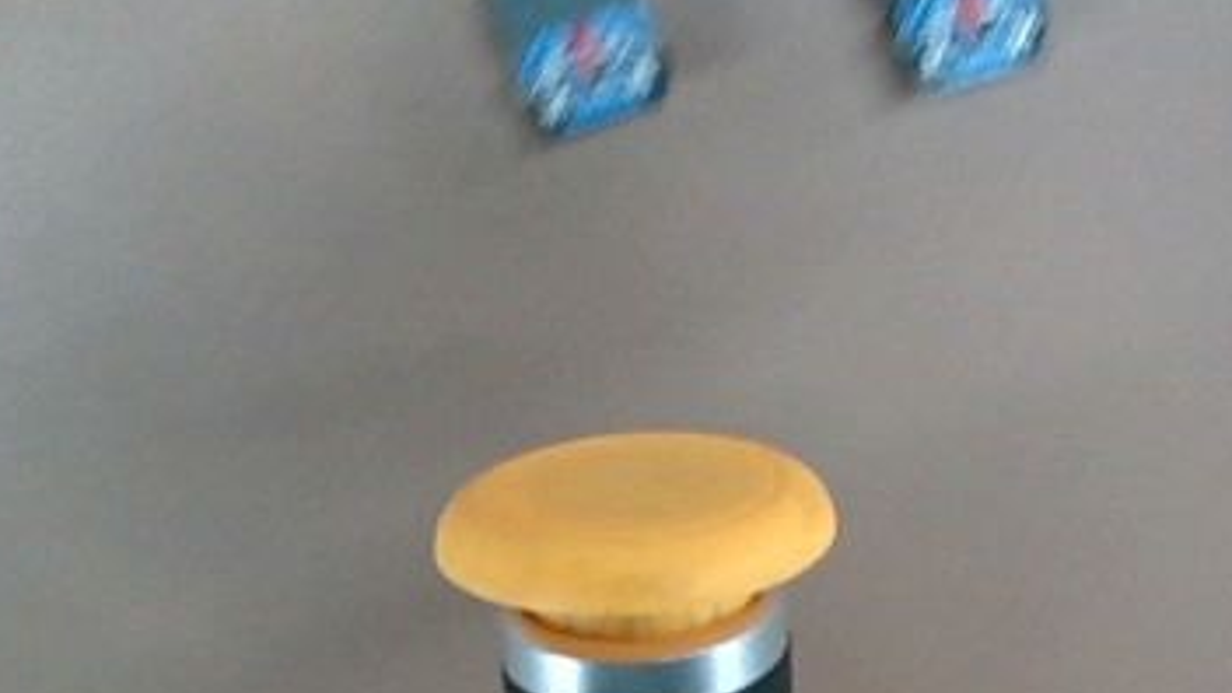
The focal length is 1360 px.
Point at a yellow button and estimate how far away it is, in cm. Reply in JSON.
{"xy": [642, 533], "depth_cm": 12.8}
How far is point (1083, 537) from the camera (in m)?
0.419
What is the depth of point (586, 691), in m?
0.128
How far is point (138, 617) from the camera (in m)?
0.421
